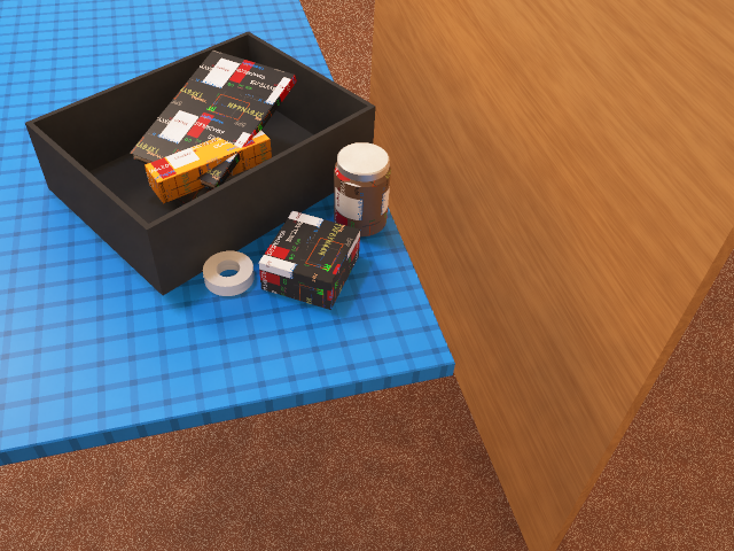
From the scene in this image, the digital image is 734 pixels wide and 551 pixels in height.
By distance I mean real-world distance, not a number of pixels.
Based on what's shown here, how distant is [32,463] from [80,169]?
104.6 cm

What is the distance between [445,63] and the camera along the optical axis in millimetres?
1624

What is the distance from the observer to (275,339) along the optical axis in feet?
2.977

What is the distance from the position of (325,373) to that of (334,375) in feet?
0.039

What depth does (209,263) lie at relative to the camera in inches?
38.07

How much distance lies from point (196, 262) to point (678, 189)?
2.088 feet

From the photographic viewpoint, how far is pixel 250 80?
1.059m

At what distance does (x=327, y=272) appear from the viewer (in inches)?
36.15

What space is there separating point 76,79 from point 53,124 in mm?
314

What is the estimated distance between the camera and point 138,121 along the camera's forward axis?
1.129 metres

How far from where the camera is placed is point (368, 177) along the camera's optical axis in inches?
37.83

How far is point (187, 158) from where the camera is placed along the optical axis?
0.977 meters

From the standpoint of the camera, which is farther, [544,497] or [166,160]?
[544,497]

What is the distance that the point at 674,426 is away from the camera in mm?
1844

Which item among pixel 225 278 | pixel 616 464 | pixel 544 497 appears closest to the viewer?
pixel 225 278

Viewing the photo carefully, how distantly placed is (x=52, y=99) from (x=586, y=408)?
1.079m

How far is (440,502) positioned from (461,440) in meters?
0.178

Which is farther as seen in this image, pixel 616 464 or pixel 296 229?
pixel 616 464

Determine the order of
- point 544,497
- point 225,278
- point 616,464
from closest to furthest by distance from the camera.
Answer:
1. point 225,278
2. point 544,497
3. point 616,464

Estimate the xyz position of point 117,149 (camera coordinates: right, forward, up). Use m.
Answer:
(-0.397, 1.130, 0.200)

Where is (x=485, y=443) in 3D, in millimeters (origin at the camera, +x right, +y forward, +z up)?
(296, 1770, -418)

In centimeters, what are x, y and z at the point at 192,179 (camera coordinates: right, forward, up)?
(-24.0, 97.4, 13.1)
